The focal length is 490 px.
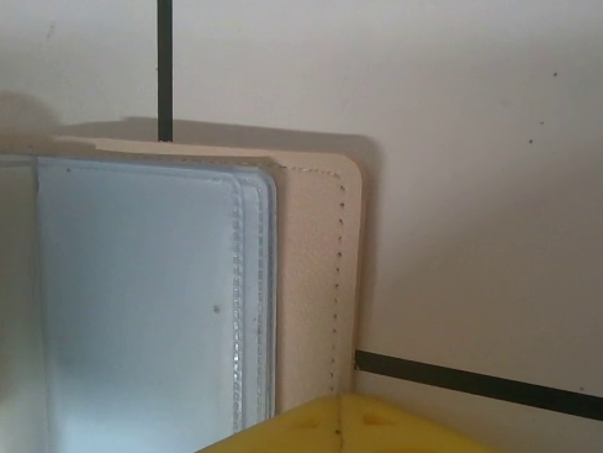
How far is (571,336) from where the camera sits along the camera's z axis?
0.243 feet

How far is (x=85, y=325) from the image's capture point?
0.360 feet

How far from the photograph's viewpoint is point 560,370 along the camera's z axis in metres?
0.075

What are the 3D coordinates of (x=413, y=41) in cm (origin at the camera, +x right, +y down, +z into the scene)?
(1.9, -3.1, 8.0)

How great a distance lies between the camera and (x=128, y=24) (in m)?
0.107

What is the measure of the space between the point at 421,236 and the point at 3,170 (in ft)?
0.298

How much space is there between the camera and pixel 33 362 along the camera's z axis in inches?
4.57

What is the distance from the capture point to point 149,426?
10.5 cm

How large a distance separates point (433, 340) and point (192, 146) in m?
0.061

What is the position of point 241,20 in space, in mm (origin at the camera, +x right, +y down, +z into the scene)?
(-11, -39, 95)

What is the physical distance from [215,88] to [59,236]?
4.8 centimetres

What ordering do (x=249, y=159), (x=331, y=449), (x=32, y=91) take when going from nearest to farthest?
(x=331, y=449), (x=249, y=159), (x=32, y=91)

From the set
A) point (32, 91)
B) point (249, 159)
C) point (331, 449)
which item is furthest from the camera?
point (32, 91)

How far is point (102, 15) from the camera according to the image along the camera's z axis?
0.110 m

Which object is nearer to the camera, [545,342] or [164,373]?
[545,342]

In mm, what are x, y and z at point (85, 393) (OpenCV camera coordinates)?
(-49, 38, 112)

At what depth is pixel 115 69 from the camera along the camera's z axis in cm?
11.0

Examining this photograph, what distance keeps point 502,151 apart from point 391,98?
0.068 ft

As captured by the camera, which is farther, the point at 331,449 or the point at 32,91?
the point at 32,91

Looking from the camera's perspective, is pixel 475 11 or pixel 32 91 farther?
pixel 32 91

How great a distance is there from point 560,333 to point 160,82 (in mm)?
90

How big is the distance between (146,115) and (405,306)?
0.068 metres

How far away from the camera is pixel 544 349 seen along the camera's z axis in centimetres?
7.6
